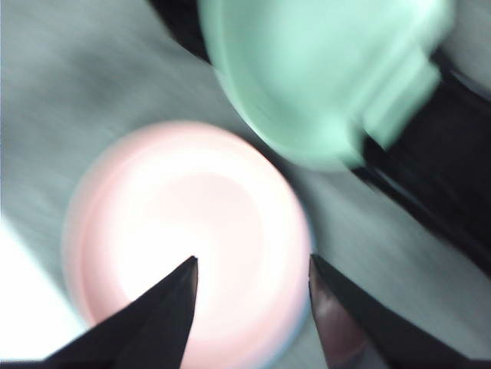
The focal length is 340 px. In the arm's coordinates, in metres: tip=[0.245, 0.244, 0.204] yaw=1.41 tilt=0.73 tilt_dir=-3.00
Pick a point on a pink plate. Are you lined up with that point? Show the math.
Pink plate: pixel (184, 239)
Going straight down, the gripper lands at: (305, 284)
Offset right in the picture ≈ -0.106 m
Offset up in the picture ≈ 0.039 m
Picture right, in the arm's axes = (cos(yaw), sin(yaw)) = (cos(1.41), sin(1.41)) = (0.160, 0.987)
Picture up, in the arm's axes = (-sin(yaw), cos(yaw)) = (-0.987, 0.160)
Move = offset right × picture right + offset up × picture up = -0.106 × (0.160, 0.987) + 0.039 × (-0.987, 0.160) = (-0.055, -0.098) m
Goal = tip + move = (0.245, 0.244) + (-0.055, -0.098) = (0.190, 0.146) m
Distance to move = √((-0.055)² + (-0.098)²) = 0.112 m
Lined up (within 0.02 m)? 0.112 ≥ 0.02, so no
